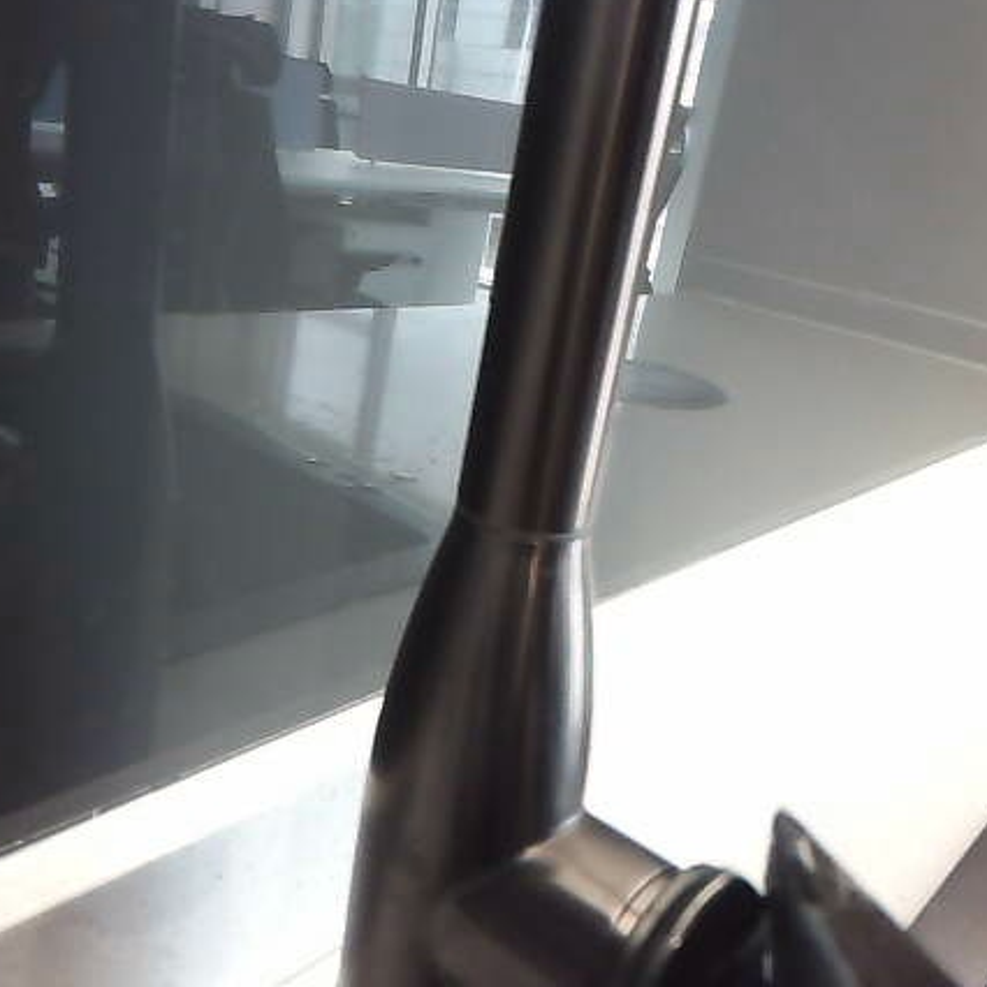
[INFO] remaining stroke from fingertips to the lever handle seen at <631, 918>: 4.5 centimeters
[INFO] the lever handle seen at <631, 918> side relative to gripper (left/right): right
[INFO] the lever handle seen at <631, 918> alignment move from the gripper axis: right by 3.5 centimeters and down by 7.0 centimeters
